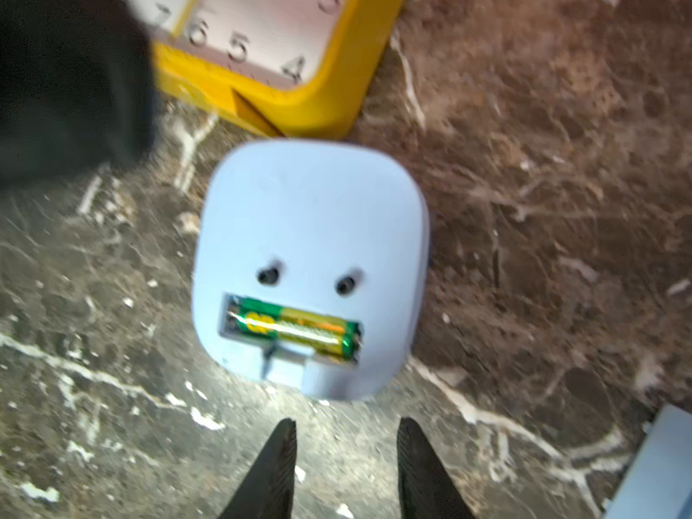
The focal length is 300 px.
To aim directly at the yellow clock at [272, 59], the end effector must shift, in its own camera frame, up.
The fingertips would draw even with the yellow clock at [272, 59] after a forward move of 0.085 m.
You point straight at the battery at [331, 335] after moving 0.005 m to the left and 0.017 m up.
The TCP must translate sideways to align with the yellow clock at [272, 59], by 0.031 m to the left.
Looking through the camera, the battery at [331, 335] is about 0.109 m away.
